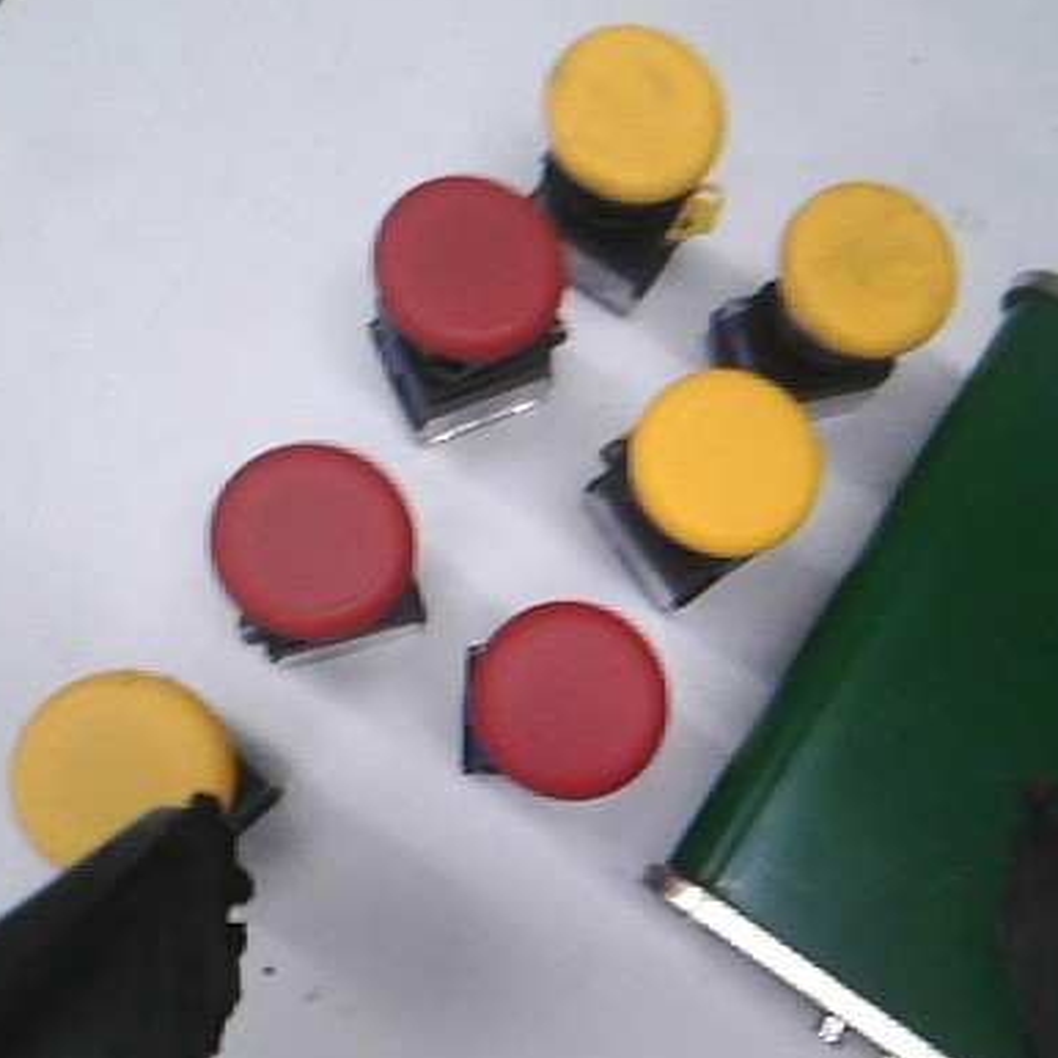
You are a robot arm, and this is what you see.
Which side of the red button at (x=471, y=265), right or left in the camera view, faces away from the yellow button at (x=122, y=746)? right
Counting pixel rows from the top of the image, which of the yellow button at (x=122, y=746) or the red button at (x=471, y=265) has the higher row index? the yellow button
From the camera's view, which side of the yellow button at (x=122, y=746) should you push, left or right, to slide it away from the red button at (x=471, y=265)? right
